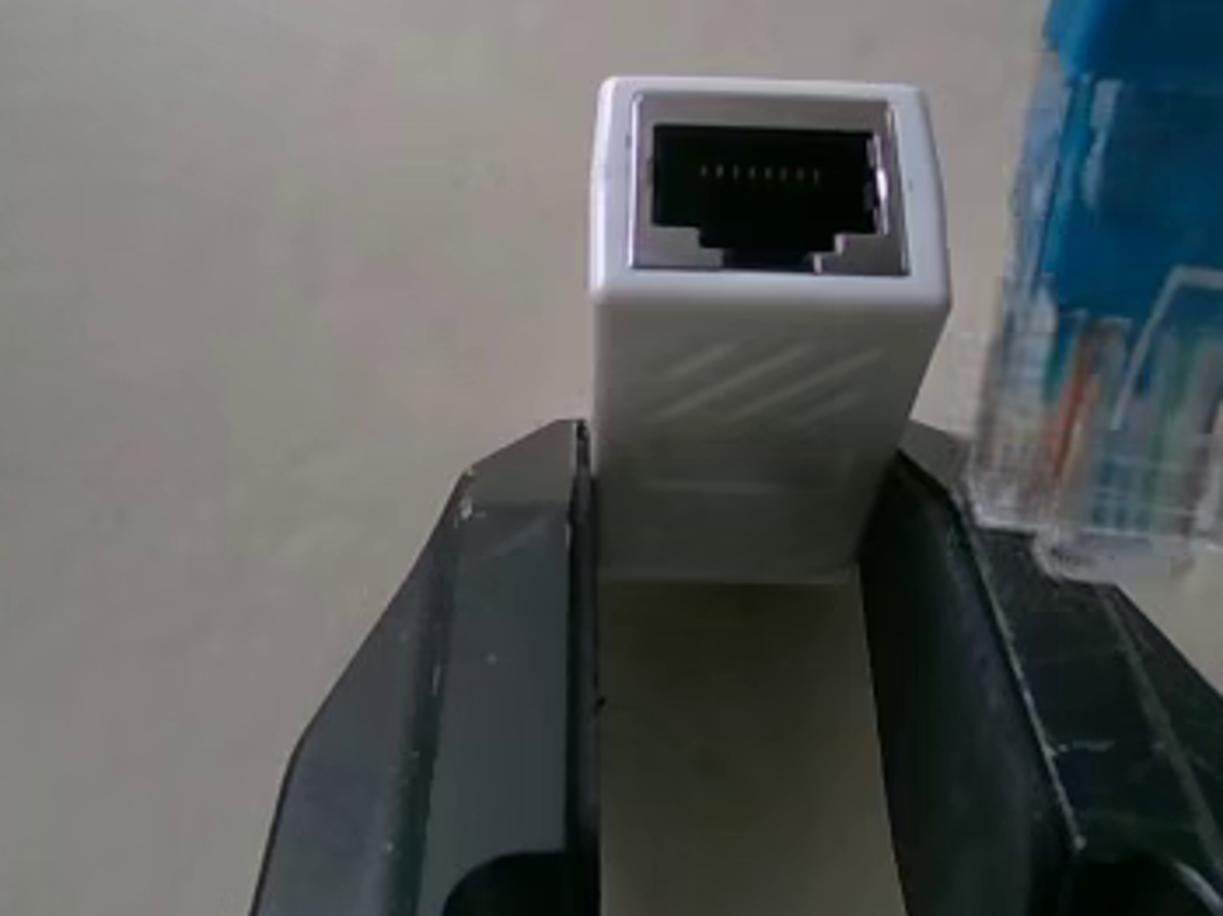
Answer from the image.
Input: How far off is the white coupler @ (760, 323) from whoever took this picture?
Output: 7.8 cm
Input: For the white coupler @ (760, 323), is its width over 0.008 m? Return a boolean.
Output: True
